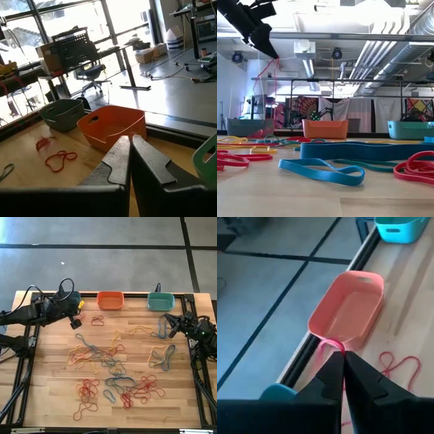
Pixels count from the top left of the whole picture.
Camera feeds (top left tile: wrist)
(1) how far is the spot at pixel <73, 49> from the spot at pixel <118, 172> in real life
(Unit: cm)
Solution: ~249.3 centimeters
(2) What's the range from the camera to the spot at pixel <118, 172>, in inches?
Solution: ~2.5 inches
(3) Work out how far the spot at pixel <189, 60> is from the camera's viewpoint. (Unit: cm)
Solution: ~392.9 centimeters
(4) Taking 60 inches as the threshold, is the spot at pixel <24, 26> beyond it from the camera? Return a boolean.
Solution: true
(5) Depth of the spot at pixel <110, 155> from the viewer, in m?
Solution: ~0.077 meters
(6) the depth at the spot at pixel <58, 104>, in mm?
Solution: ~692 millimeters
